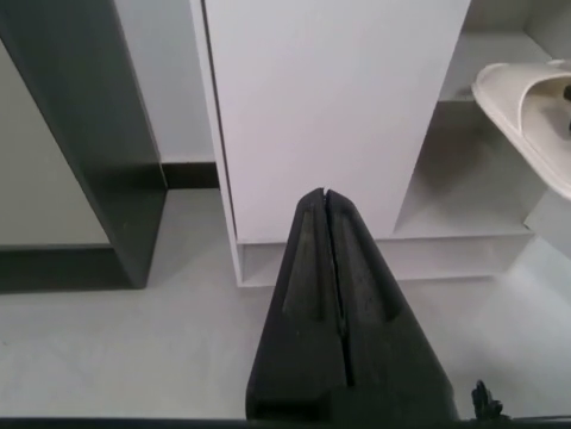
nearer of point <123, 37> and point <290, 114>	Point <290, 114>.
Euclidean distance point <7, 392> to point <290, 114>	47.9 cm.
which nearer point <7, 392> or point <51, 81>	Point <51, 81>.
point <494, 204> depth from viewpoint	52.8 cm.
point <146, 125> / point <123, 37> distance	13.1 cm.
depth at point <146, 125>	60.1 cm.
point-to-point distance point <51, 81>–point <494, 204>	53.8 cm.
